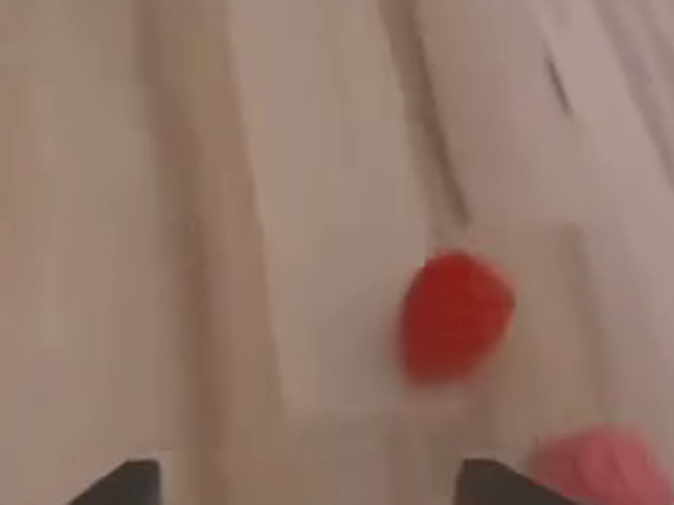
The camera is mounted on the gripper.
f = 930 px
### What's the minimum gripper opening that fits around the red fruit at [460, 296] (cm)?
It measures about 2.1cm.

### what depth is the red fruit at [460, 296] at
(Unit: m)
0.192m, roughly.

